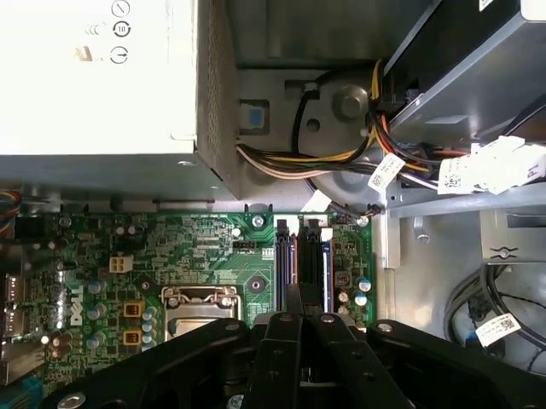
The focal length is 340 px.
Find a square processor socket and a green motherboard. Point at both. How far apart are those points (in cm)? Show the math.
Square processor socket: pixel (192, 306), depth ~ 22.4 cm
Green motherboard: pixel (118, 285), depth ~ 22.8 cm
Difference in the image plane ~ 5.3 cm
Depth difference = 22.8 - 22.4 = 0.4 cm
Total distance = sqrt(difference in the image plane**2 + depth difference**2) = sqrt(5.3**2 + 0.4**2) = 5.3 cm
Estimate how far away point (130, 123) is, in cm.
9.1
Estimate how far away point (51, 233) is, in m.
0.227
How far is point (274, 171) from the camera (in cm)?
22.7
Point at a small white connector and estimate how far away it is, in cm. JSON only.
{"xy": [120, 264], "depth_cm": 21.8}
